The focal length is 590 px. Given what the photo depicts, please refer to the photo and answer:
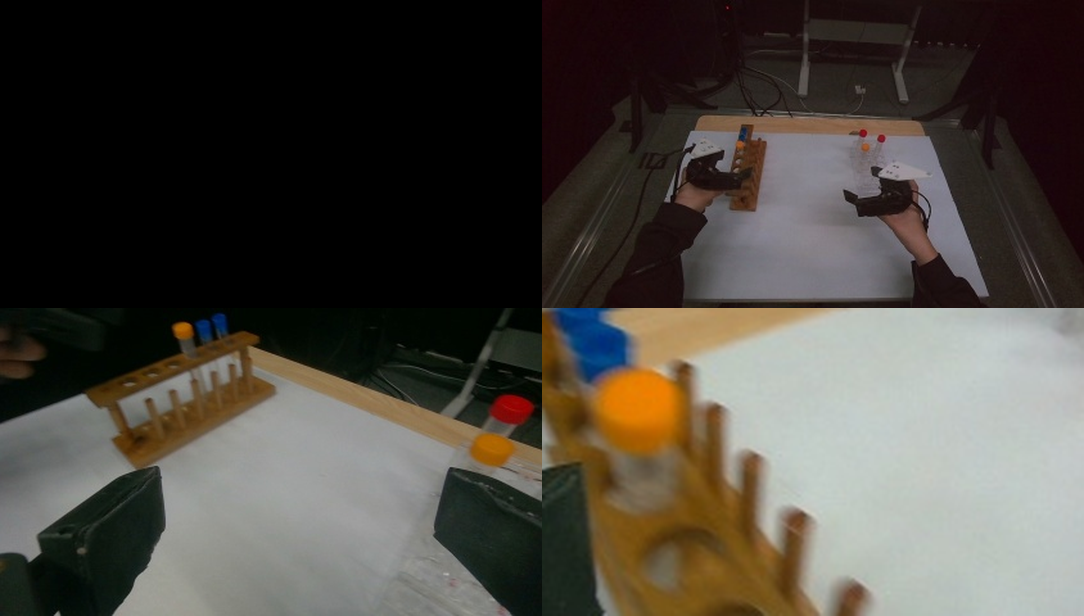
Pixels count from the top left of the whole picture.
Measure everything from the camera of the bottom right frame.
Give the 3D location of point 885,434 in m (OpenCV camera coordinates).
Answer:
(0.040, -0.016, 0.325)

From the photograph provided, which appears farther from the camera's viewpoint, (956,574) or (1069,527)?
(1069,527)

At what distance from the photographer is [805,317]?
431 mm

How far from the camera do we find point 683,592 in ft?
0.557

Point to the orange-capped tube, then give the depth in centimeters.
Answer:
(640,434), 14.3 centimeters

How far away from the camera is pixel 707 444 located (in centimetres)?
23.1

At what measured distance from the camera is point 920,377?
1.187 feet

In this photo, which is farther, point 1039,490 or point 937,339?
point 937,339

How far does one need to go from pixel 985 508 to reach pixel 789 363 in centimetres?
14.8

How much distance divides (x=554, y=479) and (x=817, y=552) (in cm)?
19.8

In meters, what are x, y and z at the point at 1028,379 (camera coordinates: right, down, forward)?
(0.136, -0.052, 0.369)

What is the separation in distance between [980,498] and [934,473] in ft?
0.087

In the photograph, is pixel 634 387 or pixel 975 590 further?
pixel 975 590

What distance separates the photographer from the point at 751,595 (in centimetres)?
17.7

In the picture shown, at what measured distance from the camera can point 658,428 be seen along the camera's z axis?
0.144 meters

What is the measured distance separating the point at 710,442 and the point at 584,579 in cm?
14.9

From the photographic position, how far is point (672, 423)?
0.148 m

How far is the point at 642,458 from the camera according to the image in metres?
0.151
